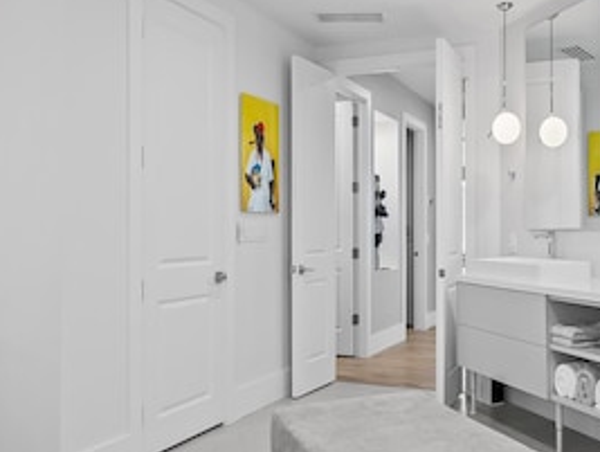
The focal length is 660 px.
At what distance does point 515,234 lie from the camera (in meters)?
4.16

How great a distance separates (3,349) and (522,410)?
115 inches

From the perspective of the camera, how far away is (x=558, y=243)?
376 centimetres

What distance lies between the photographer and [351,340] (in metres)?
6.13

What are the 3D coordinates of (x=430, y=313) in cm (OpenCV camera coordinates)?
(157, 104, 762)

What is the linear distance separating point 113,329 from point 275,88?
208 centimetres

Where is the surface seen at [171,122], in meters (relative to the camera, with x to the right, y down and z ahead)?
(-0.65, -0.54, 3.69)

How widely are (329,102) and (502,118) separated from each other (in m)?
1.42

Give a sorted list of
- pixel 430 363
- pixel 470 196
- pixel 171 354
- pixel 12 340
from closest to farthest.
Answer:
1. pixel 12 340
2. pixel 171 354
3. pixel 470 196
4. pixel 430 363

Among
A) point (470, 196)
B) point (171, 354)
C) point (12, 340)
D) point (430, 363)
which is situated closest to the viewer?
point (12, 340)

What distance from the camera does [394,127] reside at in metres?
6.93

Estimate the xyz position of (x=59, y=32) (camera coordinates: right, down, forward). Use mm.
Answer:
(-996, -819, 3056)

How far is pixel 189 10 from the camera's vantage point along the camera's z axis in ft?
12.5

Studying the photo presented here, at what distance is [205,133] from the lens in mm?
3895

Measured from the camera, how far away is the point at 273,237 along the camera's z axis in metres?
4.56

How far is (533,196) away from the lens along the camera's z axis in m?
3.97

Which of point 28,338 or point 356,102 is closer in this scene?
point 28,338

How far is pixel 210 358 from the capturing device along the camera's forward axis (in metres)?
3.90

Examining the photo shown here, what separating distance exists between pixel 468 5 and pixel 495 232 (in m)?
1.47

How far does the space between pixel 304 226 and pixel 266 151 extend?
61cm

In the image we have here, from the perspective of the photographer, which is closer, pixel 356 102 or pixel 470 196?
pixel 470 196

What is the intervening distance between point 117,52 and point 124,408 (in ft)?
5.60

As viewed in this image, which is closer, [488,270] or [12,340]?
[12,340]
